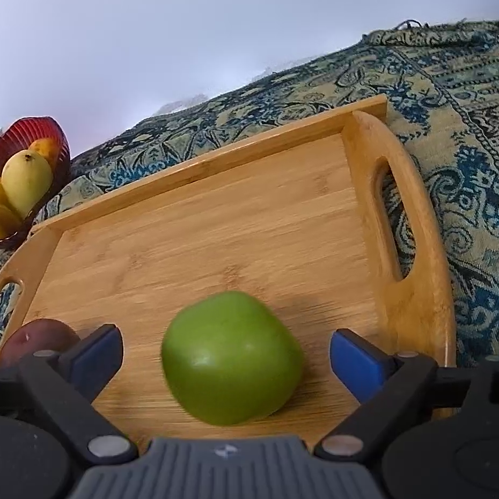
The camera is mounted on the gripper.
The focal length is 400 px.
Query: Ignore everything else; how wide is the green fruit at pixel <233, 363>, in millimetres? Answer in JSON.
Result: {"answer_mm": 50}
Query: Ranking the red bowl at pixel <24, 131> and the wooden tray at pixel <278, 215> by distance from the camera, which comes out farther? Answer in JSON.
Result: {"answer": "red bowl"}
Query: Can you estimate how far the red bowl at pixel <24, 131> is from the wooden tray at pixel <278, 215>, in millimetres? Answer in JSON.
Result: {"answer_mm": 503}
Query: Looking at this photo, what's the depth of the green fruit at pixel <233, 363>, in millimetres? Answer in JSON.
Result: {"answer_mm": 132}
